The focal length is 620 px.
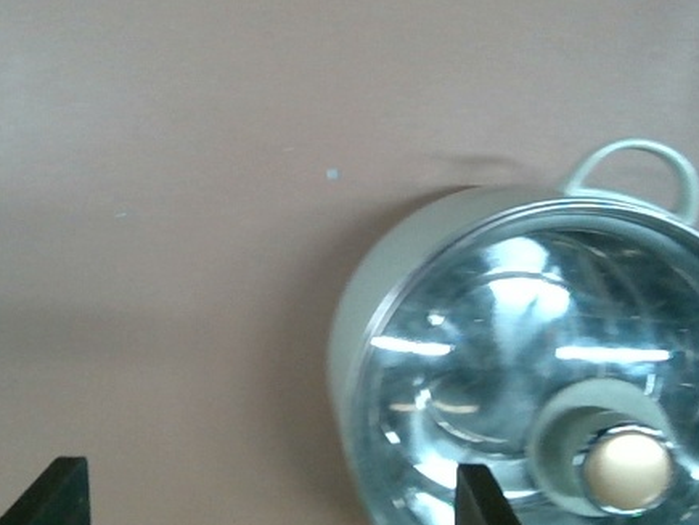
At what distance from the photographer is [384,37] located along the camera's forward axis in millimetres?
437

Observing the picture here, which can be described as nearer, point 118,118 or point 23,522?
point 23,522

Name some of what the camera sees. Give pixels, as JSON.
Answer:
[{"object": "pot", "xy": [564, 382]}]

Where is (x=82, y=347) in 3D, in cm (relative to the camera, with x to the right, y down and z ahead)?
(-19.9, 6.3, 45.2)

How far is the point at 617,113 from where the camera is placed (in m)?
0.457

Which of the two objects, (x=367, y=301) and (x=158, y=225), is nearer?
(x=367, y=301)

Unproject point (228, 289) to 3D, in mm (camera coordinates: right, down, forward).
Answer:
(-89, 20, 454)

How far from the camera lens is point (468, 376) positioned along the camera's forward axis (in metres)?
0.438

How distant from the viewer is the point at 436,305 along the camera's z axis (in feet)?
1.393

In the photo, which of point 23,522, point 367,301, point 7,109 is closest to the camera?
point 23,522

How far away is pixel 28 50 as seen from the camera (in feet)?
1.381

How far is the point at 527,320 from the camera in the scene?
439mm

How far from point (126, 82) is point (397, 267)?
23.8 centimetres

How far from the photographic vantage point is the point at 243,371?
463 mm

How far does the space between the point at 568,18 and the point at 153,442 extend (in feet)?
1.421

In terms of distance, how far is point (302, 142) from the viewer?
44.3cm

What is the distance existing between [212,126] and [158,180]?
5.6 cm

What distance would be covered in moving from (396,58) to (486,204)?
0.153 metres
